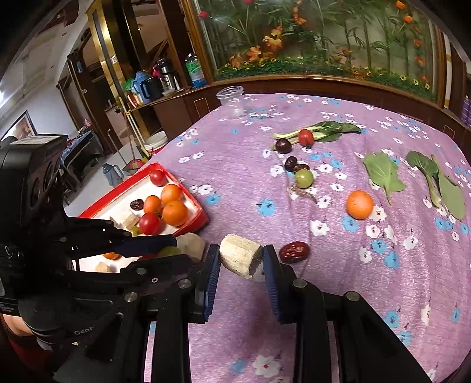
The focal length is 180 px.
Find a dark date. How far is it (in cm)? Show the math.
Location: (295, 252)
Edges: (291, 242), (297, 262)
Size in pixels = √((297 − 291)² + (262 − 242)²) = 21 px
Actual size ≈ 2.1 cm
Distance = focal length × actual size / size in pixels = 180 × 2.1 / 21 = 18.0 cm
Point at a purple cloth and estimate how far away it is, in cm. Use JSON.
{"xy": [234, 157], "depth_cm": 32.6}
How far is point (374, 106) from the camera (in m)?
0.815
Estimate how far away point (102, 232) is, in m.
0.122
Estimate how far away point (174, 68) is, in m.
1.326
